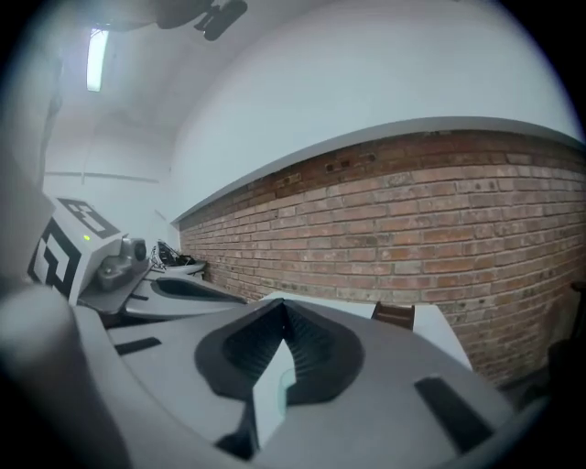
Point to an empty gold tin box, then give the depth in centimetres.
No empty gold tin box in view, so I can't say.
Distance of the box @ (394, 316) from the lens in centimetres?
25 cm.
